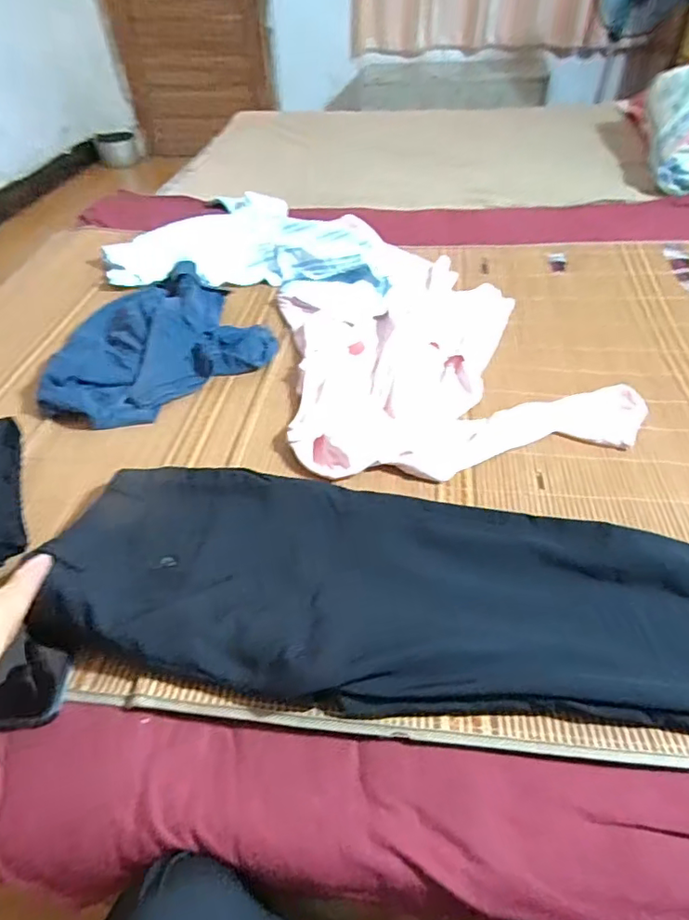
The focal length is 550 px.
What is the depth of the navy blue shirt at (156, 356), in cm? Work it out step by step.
Edge pixels: (36, 403), (223, 309)
Real size ≈ 32.6 cm
Apparent size = √((223 - 36)² + (403 - 309)²) = 209 px
Depth = focal length × real size / apparent size = 550 × 32.6 / 209 = 85.8 cm
